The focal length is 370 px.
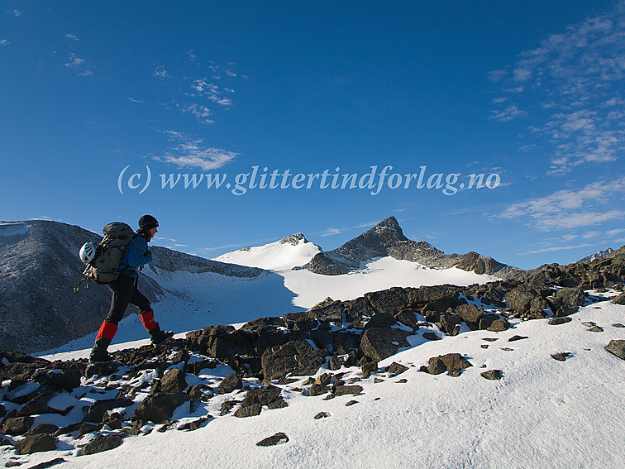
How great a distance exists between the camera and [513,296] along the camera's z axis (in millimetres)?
7194

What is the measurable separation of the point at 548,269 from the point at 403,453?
8404 mm

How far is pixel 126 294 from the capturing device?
22.2ft

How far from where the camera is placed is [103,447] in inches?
157

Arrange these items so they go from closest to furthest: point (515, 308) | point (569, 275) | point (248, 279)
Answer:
point (515, 308) < point (569, 275) < point (248, 279)

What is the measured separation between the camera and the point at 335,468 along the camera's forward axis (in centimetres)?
308

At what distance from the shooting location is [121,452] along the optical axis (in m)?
3.85

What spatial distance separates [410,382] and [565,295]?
13.4ft

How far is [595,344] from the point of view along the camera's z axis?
4.89 meters

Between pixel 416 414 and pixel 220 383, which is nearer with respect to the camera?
pixel 416 414

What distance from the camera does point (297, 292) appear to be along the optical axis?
26.7 meters

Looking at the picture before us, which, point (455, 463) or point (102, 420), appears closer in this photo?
point (455, 463)

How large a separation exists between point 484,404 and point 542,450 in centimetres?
79

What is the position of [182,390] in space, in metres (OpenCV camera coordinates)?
(-1.84, 2.22, 5.29)

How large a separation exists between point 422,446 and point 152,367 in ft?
15.4

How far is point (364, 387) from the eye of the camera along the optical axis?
15.9 feet

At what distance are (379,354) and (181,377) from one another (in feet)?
10.0

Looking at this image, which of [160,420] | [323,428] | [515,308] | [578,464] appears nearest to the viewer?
[578,464]

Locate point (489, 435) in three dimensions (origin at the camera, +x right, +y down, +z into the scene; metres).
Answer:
(1.65, 1.88, 3.38)

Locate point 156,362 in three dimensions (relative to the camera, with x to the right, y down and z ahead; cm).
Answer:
(-262, 217, 632)

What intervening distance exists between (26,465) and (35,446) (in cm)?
33

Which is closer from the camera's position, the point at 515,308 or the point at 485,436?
the point at 485,436

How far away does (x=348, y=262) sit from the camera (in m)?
36.4
